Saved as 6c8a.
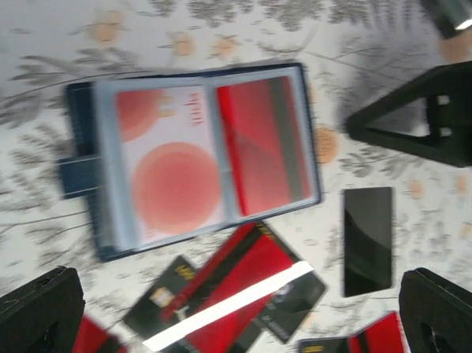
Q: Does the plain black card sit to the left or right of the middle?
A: right
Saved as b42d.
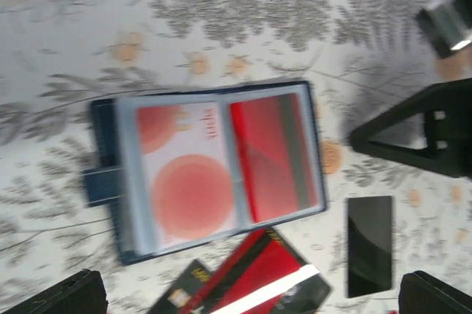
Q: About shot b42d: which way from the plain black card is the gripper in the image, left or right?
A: left
